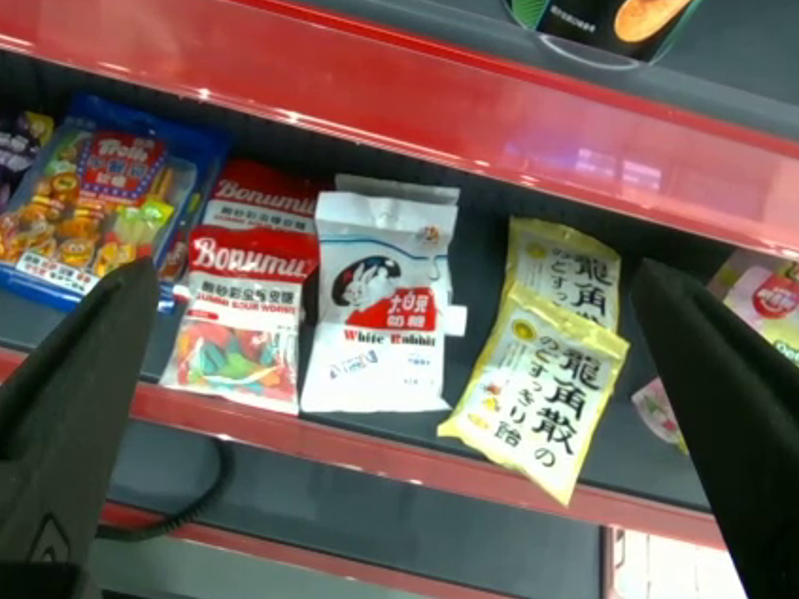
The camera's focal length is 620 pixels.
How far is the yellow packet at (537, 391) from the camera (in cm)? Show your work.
True size ≈ 12.9 cm
Edges: (478, 361), (598, 422)
Size in the image = √((598 − 478)² + (422 − 361)²) = 135 px
Depth = focal length × true size ÷ size in the image = 620 × 12.9 ÷ 135 = 59.2 cm
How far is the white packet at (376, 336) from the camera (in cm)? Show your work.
True size ≈ 21.4 cm
Edges: (373, 410), (384, 199)
Size in the image = √((384 − 373)² + (410 − 199)²) = 211 px
Depth = focal length × true size ÷ size in the image = 620 × 21.4 ÷ 211 = 62.9 cm
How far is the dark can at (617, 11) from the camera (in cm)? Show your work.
True size ≈ 5.8 cm
Edges: (512, 11), (692, 11)
Size in the image = 692 − 512 = 180 px
Depth = focal length × true size ÷ size in the image = 620 × 5.8 ÷ 180 = 20.0 cm
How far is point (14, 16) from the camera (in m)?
0.273
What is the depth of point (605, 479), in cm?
60.5
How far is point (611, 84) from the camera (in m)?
0.223
